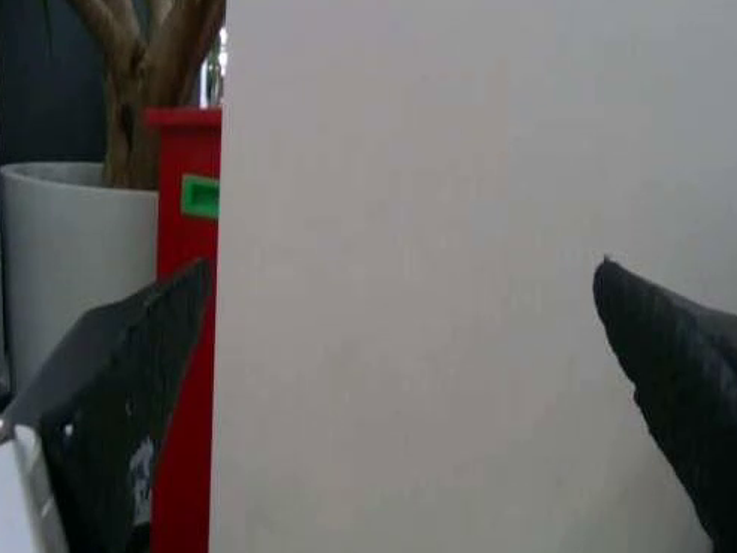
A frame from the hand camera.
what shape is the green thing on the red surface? it looks rectangular, with a darker recessed part in the middle.
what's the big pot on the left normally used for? it's normally used for holding a plant and its soil.
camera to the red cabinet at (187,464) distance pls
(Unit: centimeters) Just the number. 62.9
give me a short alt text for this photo gripper fingers in front of a plain pale panel
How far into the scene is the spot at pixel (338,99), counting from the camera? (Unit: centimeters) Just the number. 43.2
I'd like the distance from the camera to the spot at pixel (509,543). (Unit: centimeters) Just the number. 43.6
